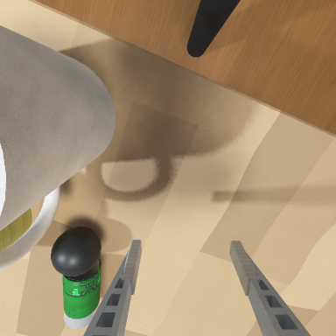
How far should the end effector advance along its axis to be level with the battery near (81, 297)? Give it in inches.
1.1 in forward.
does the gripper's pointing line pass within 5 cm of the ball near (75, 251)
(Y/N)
N
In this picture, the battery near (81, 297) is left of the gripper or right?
Left, judging by the image.
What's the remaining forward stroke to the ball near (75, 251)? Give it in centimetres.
It's 2.6 cm.
